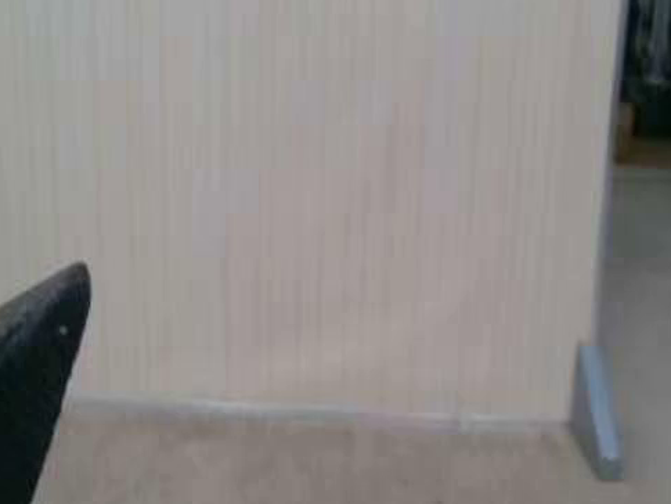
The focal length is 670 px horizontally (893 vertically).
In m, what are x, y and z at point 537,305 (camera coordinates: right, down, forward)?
(0.307, 0.060, 1.035)

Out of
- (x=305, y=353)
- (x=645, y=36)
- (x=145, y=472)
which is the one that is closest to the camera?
(x=145, y=472)

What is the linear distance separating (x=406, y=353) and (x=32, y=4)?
2.167ft

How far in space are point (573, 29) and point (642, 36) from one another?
4.308m

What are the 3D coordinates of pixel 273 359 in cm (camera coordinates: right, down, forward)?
(-9.9, 12.4, 105.1)

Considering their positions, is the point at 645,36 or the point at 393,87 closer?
the point at 393,87

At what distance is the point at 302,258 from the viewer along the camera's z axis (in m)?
1.016

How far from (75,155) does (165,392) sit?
304mm

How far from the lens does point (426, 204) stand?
100.1 centimetres

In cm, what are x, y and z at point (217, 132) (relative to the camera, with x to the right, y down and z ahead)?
(-17.1, -13.0, 97.4)

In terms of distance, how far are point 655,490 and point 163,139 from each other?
0.786m

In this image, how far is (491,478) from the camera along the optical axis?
0.938 m

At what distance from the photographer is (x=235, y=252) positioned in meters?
1.014

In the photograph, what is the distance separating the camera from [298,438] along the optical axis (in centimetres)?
100.1

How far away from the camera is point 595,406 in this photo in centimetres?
99.9

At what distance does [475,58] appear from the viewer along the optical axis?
0.955 m

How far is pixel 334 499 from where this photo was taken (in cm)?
87.4

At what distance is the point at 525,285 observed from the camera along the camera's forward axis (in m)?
1.028

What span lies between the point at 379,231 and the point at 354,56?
196mm

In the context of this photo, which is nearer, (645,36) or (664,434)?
(664,434)

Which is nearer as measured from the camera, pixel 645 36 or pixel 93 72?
pixel 93 72

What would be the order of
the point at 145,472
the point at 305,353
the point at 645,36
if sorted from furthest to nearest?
the point at 645,36
the point at 305,353
the point at 145,472

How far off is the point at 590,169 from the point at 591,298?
0.152 meters
